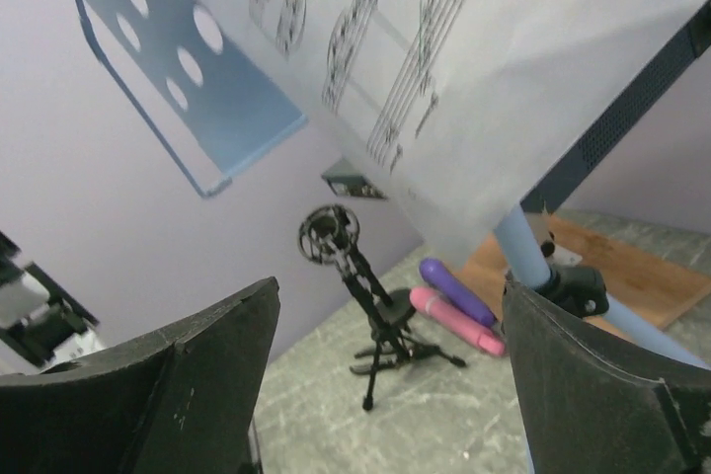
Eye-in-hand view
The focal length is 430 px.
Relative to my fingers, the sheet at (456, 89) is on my right.
